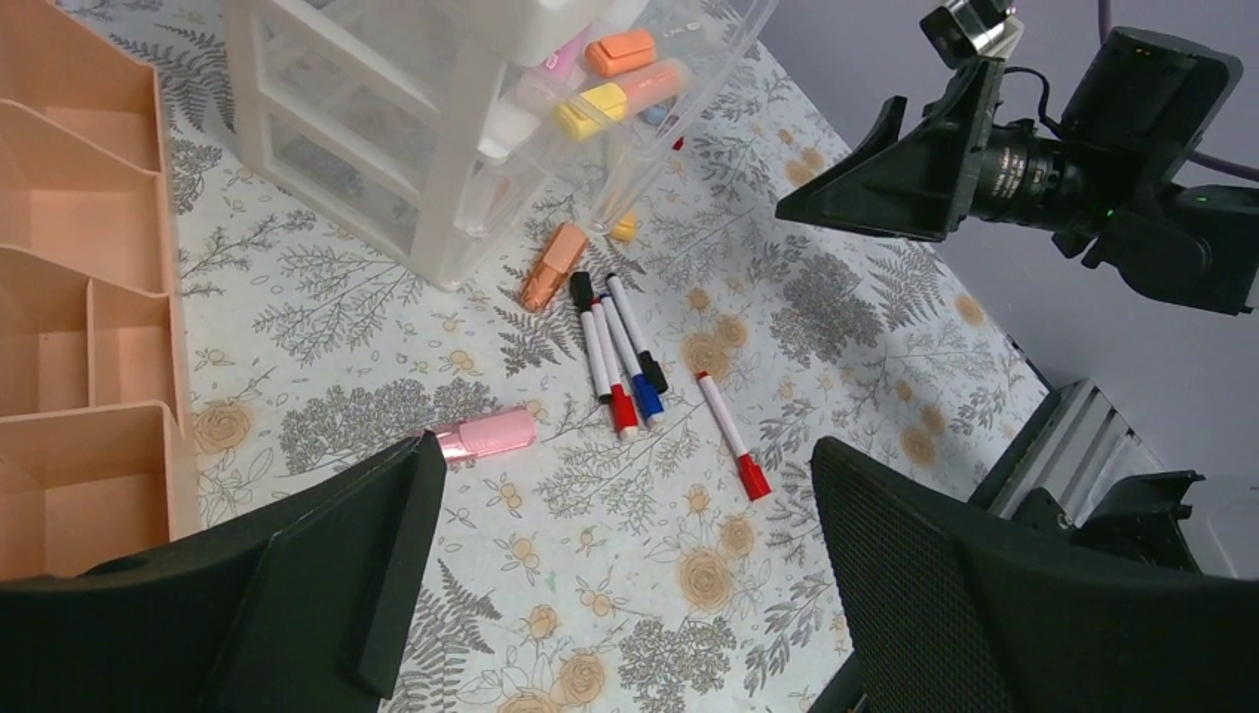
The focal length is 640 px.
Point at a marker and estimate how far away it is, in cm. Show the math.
Location: (749, 471)
Endpoints: (700, 372), (761, 496)
Apparent size = sqrt((761 - 700)^2 + (496 - 372)^2) = 138 px
True size ≈ 10.4 cm
Distance from the camera = focal length * true size / apparent size = 640 * 10.4 / 138 = 48.2 cm
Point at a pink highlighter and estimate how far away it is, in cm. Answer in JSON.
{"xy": [496, 434], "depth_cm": 40.2}
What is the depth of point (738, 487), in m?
0.475
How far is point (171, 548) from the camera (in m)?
0.080
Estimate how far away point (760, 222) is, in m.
0.619
